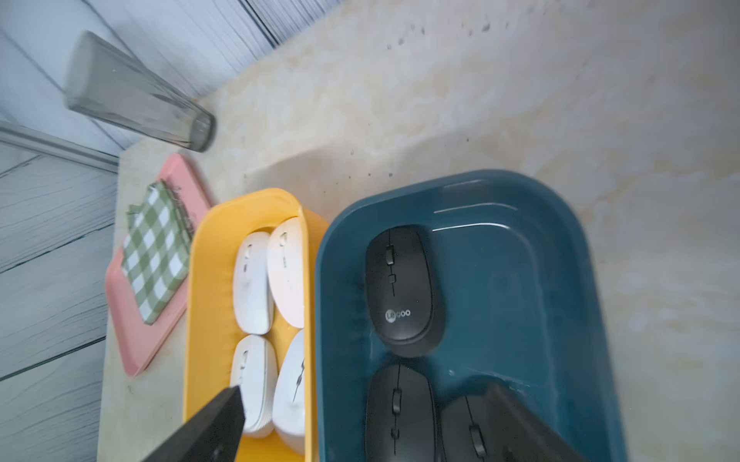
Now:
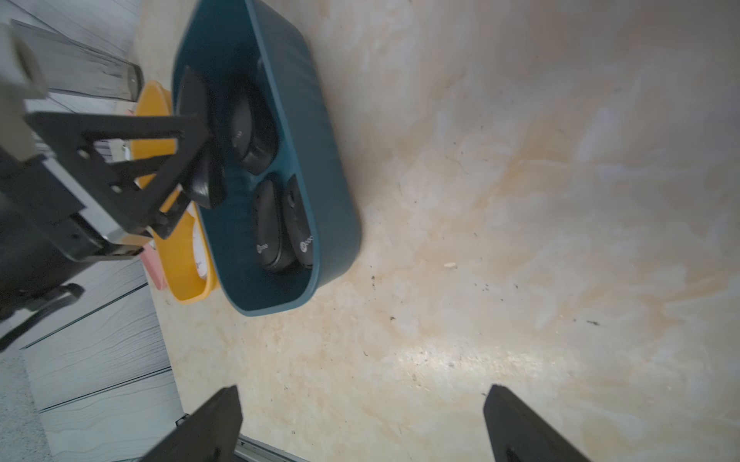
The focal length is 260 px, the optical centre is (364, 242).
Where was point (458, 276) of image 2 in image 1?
out of view
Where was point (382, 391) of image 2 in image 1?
out of view
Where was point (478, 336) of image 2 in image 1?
out of view
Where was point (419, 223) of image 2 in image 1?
out of view
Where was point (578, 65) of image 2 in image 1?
out of view
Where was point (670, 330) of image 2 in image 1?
out of view
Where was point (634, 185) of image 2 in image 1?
out of view
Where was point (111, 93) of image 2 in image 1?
[176, 135]
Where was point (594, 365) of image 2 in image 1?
out of view
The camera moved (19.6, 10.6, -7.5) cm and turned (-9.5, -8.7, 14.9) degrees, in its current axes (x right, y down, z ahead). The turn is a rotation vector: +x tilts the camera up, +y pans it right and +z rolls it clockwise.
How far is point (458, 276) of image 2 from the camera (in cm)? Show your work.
In image 1: out of view, so can't triangulate
Estimated depth ≈ 18.4 cm
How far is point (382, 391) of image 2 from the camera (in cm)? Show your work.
In image 1: out of view, so can't triangulate
Estimated depth ≈ 24.6 cm
